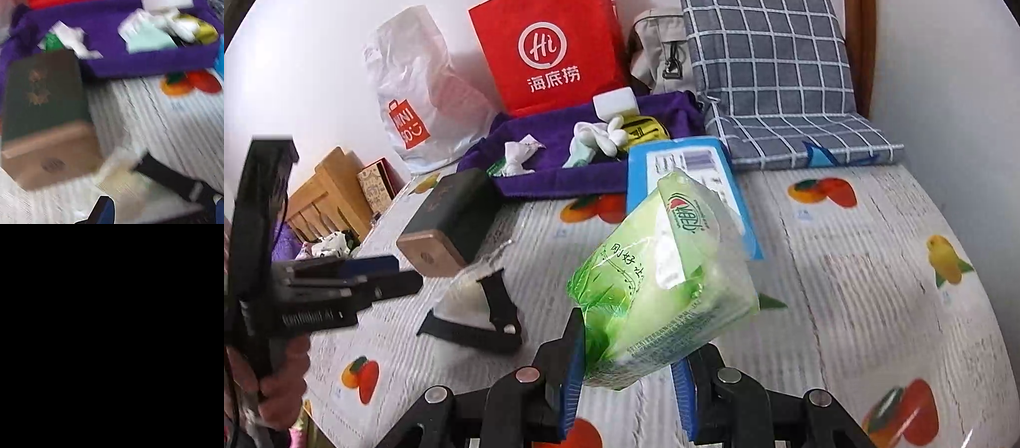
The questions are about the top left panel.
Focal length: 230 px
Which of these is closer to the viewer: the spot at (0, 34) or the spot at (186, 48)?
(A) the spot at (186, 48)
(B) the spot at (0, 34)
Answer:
A
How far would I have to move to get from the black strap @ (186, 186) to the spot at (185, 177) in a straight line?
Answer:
10 mm
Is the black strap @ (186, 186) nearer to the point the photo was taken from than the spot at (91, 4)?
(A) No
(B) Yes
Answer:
B
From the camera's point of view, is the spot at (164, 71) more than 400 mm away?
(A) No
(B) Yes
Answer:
A
